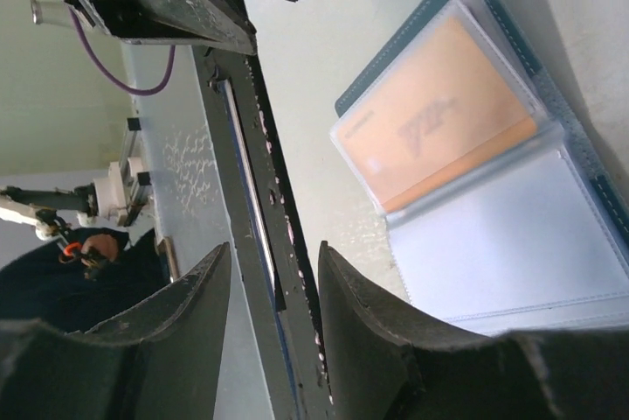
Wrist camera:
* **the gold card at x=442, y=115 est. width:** 7.9cm.
